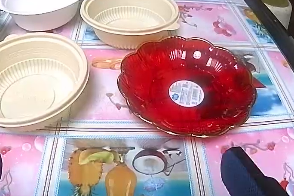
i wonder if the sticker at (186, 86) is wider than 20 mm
Yes
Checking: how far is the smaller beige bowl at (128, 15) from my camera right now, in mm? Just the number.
443
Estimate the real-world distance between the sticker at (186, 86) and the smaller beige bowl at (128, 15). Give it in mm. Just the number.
179
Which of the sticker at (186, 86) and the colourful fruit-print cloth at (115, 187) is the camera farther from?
sticker
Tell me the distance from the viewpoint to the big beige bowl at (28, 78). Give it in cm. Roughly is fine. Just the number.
34
